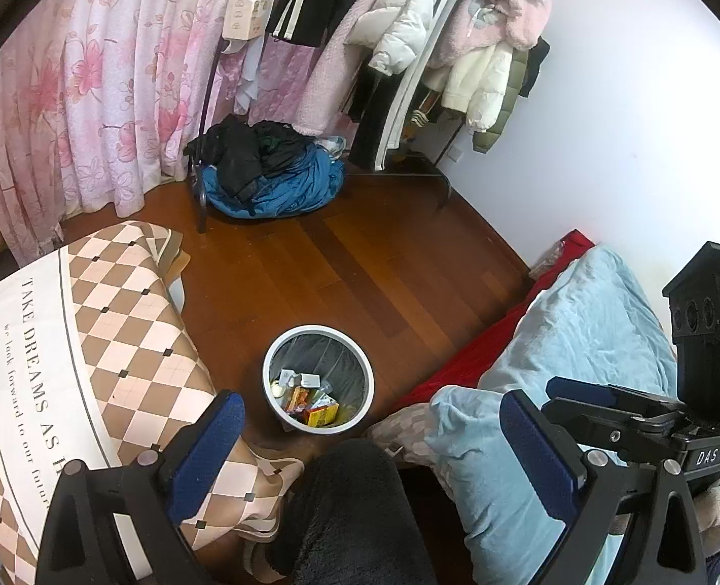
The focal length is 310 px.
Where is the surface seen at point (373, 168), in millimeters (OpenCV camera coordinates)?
(53, -494, 1174)

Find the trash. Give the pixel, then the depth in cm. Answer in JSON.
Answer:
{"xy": [311, 403], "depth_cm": 73.7}

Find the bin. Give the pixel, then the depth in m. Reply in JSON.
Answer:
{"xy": [318, 333], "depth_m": 0.702}

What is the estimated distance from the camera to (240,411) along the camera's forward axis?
0.10 m

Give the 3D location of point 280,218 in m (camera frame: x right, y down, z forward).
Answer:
(-0.331, -0.308, 1.247)

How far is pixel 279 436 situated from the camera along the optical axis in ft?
2.54

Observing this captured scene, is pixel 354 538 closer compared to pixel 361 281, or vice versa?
pixel 354 538

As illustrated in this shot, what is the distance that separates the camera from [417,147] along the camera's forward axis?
185.8 cm

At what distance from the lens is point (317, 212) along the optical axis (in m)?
1.35

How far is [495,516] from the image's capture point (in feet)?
1.00

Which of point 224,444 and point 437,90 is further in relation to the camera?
point 437,90

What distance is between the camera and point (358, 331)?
1071mm

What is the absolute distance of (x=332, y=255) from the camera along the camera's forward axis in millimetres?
1231

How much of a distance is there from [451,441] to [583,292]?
2.103 ft

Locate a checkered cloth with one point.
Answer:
(78, 342)

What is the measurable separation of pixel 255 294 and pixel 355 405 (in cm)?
53.1

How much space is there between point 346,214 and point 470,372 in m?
0.97

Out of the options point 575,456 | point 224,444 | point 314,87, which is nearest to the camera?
point 575,456

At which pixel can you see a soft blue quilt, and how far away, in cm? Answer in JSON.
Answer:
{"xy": [560, 353], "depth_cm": 48.0}

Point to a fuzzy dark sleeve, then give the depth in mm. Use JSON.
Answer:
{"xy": [352, 525], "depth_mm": 332}

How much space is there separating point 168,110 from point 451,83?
1110 mm

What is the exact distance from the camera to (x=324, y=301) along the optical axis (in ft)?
3.58
